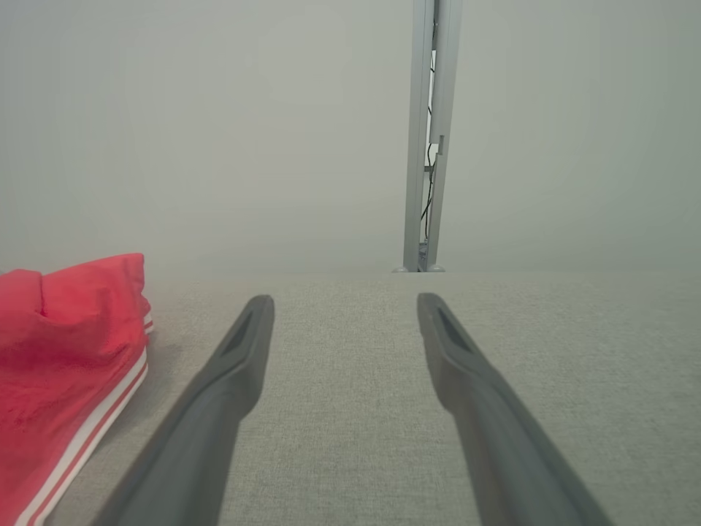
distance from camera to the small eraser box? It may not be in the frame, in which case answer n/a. n/a
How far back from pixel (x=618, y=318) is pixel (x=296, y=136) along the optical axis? 30.1 cm
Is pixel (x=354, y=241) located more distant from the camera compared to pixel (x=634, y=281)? Yes
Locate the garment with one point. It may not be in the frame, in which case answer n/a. (x=9, y=380)
